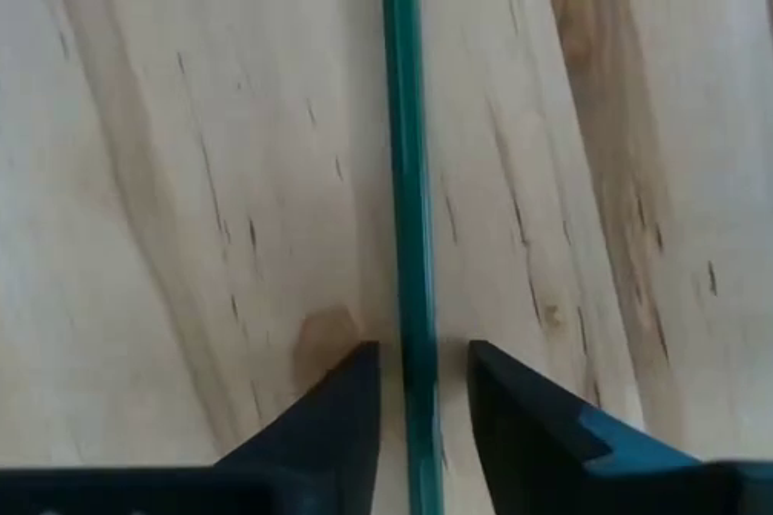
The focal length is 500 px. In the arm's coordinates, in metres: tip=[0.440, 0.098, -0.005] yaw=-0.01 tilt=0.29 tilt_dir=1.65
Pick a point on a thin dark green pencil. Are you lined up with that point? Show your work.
Thin dark green pencil: pixel (410, 183)
Going straight down, the gripper lands at: (429, 360)
Gap right in the picture ≈ -0.004 m
Gap up in the picture ≈ 0.038 m
Picture right, in the arm's axes = (cos(yaw), sin(yaw)) = (cos(-0.01), sin(-0.01)) = (1.000, -0.010)
Picture up, in the arm's axes = (-sin(yaw), cos(yaw)) = (0.010, 1.000)
Move = gap right * picture right + gap up * picture up = -0.004 * (1.000, -0.010) + 0.038 * (0.010, 1.000) = (-0.004, 0.038) m
New position = tip + move = (0.440, 0.098) + (-0.004, 0.038) = (0.436, 0.136) m
Length of the move = sqrt((-0.004)^2 + 0.038^2) = 0.038 m
Lined up (within 0.02 m)? 0.038 >= 0.02, so no
